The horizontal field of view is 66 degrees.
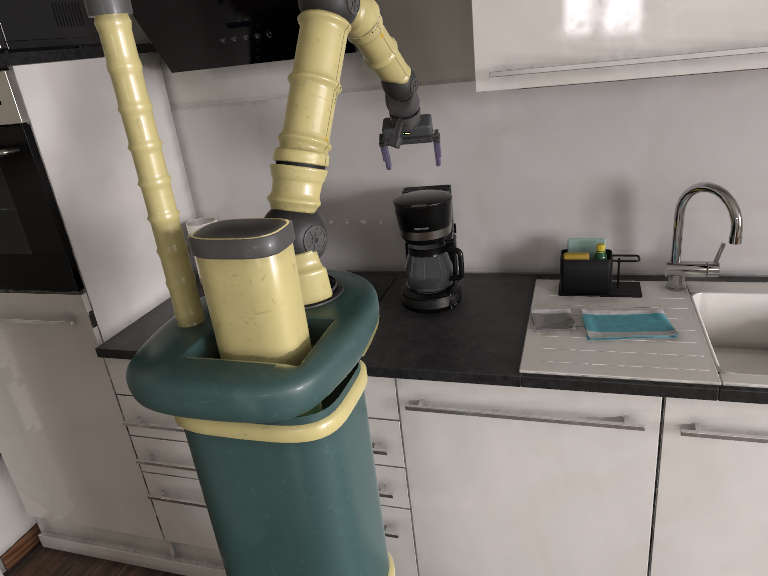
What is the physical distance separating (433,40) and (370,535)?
129.4 centimetres

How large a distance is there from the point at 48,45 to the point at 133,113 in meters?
1.02

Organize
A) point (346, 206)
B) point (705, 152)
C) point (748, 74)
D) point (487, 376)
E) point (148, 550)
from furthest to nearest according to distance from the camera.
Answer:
1. point (148, 550)
2. point (346, 206)
3. point (705, 152)
4. point (748, 74)
5. point (487, 376)

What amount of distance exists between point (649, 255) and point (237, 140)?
1.33 meters

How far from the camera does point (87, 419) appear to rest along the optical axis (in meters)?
1.86

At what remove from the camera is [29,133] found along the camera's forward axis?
4.871 ft

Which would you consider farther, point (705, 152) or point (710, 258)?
point (710, 258)

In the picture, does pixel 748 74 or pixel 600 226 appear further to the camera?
pixel 600 226

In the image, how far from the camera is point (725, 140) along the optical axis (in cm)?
153.8

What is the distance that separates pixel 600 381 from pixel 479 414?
0.912 feet

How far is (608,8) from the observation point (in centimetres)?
122.5

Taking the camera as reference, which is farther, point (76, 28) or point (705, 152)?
point (76, 28)

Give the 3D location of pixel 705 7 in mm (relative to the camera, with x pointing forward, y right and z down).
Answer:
(1176, 636, -555)

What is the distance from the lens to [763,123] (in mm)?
1498

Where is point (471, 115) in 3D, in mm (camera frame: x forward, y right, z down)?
(1701, 250, -493)

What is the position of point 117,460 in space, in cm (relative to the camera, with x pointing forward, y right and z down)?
(189.7, -85.0, 55.0)

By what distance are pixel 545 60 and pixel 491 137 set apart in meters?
0.42

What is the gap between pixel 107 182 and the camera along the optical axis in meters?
1.73

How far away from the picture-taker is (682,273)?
1.58 metres

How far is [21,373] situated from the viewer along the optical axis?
6.112ft

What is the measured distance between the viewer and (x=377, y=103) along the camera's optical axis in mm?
1767

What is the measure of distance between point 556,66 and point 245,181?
1123mm

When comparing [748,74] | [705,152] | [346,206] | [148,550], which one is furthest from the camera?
[148,550]
